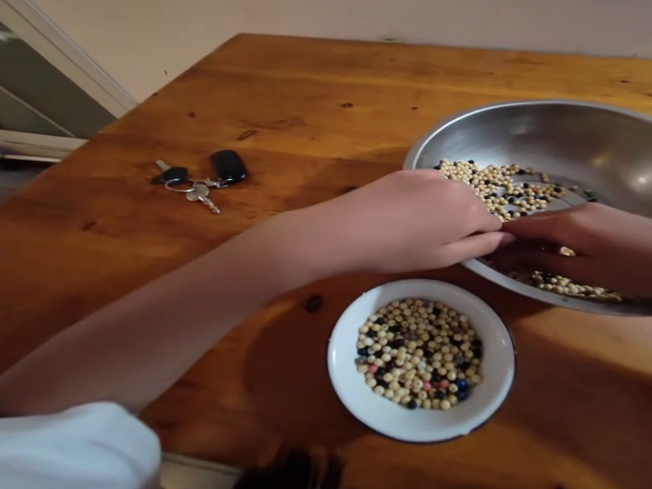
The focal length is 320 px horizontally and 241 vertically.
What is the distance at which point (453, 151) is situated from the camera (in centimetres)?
27.4

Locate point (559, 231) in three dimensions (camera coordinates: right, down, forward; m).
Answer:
(0.130, -0.008, 0.157)

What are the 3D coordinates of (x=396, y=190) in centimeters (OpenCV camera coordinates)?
(3.8, -3.8, 16.7)

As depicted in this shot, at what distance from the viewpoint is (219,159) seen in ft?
1.22

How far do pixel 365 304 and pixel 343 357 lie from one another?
43mm

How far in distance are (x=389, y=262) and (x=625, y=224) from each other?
126 mm

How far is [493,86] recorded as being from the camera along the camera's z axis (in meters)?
0.38

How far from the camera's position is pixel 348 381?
8.38 inches

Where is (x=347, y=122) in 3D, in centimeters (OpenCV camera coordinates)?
(2.6, -20.1, 38.1)

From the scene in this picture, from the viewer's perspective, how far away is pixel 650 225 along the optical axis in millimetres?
131

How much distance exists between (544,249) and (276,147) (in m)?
0.32

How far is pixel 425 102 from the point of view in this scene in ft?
1.24

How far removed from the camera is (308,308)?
27.8 cm

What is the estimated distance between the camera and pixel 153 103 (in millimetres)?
462

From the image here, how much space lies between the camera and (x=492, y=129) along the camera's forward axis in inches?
10.17
